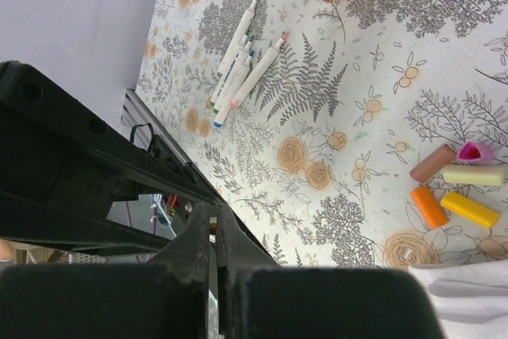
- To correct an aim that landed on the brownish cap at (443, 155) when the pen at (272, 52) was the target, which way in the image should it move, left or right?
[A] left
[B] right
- [A] left
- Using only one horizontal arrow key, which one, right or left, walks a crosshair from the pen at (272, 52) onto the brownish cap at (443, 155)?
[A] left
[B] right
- [B] right
